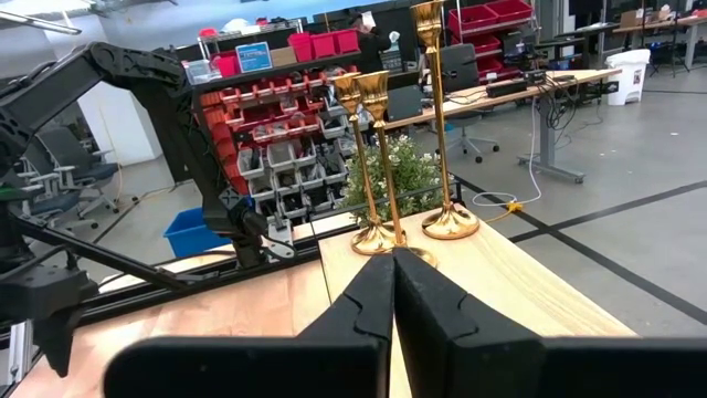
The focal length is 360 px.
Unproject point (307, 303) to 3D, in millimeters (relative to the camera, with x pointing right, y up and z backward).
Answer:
(-78, -171, -589)

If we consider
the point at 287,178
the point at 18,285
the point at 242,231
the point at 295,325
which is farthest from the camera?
the point at 287,178

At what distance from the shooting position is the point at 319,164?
2.360 metres

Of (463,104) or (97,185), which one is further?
(97,185)

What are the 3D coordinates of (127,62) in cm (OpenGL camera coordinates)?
(-30.8, 18.6, -47.7)

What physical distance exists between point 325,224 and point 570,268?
5.377 ft

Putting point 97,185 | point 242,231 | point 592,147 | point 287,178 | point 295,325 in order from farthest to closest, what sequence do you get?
point 97,185 > point 592,147 > point 287,178 > point 242,231 > point 295,325

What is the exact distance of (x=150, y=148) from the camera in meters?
4.895

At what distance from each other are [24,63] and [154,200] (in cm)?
236.2

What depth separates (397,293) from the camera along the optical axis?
8.8 cm

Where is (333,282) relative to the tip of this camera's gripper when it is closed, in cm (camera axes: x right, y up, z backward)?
(-3.3, -6.8, -26.4)

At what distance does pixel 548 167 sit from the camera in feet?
9.985

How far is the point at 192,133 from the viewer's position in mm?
570

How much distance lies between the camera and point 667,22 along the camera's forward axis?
5.132 metres

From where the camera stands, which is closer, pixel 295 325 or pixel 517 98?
pixel 295 325

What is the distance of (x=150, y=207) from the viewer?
4.157 metres

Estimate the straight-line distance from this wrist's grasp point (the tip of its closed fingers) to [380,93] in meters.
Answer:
0.223

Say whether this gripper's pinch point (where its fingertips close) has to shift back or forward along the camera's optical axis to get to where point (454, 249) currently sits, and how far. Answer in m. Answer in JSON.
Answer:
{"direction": "forward", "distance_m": 0.278}

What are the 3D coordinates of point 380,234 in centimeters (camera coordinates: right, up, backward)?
(3.0, -4.1, -42.1)

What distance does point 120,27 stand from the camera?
4.592m

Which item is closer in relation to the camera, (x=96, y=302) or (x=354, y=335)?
(x=354, y=335)

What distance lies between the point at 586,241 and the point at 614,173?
1128 millimetres

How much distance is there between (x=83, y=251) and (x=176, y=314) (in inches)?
7.44

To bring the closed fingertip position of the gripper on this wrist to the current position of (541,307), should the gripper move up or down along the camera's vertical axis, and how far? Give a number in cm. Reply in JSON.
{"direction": "down", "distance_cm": 6.8}

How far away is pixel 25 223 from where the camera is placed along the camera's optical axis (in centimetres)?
57.2

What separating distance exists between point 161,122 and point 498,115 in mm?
5384

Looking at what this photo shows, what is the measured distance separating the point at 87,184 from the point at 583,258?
490.2 centimetres
